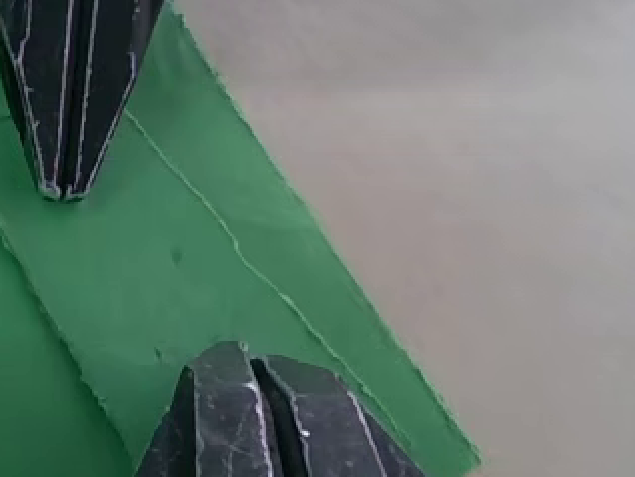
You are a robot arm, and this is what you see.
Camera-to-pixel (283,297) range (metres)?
Approximately 0.112m
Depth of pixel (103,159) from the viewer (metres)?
Approximately 0.111m
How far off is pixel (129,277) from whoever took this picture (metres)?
Approximately 0.106m
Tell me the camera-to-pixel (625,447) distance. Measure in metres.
Approximately 0.113m
